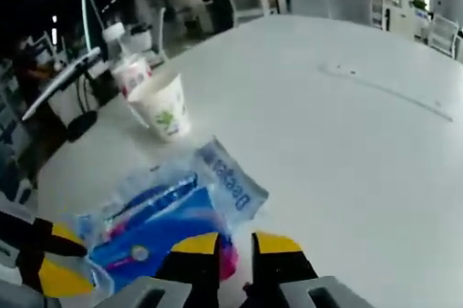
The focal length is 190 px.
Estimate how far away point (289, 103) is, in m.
0.268
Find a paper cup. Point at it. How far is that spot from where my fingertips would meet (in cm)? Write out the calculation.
Where the fingertips would meet: pixel (245, 225), depth ≈ 12.8 cm
Paper cup: pixel (157, 99), depth ≈ 20.8 cm
Ahead = object depth − fingertip depth = 20.8 − 12.8 = 8.0 cm
Right of the fingertips ≈ -9.4 cm
Down from the fingertips ≈ -11.0 cm
Distance = √(ahead² + right² + down²) = √(8.0² + (-9.4)² + (-11.0)²) = 16.5 cm
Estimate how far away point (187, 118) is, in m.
0.260
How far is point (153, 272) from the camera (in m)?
0.125
